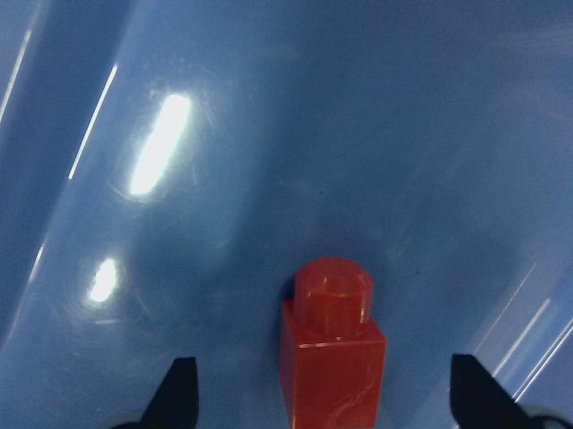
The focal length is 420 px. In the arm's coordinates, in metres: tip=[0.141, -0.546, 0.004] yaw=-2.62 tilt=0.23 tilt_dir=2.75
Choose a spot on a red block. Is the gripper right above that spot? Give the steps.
Red block: pixel (332, 357)
Going straight down, the gripper lands at: (321, 364)
Error right in the image ≈ 0.001 m
Error up in the image ≈ 0.013 m
Image right, in the arm's axes = (cos(yaw), sin(yaw)) = (cos(-2.62), sin(-2.62)) = (-0.867, -0.498)
Image up, in the arm's axes = (-sin(yaw), cos(yaw)) = (0.498, -0.867)
Move = error right * image right + error up * image up = 0.001 * (-0.867, -0.498) + 0.013 * (0.498, -0.867) = (0.006, -0.012) m
New position = tip + move = (0.141, -0.546) + (0.006, -0.012) = (0.147, -0.558) m
Length of the move = sqrt(0.006^2 + (-0.012)^2) = 0.013 m
Lined up (within 0.02 m)? 0.013 < 0.02, so yes
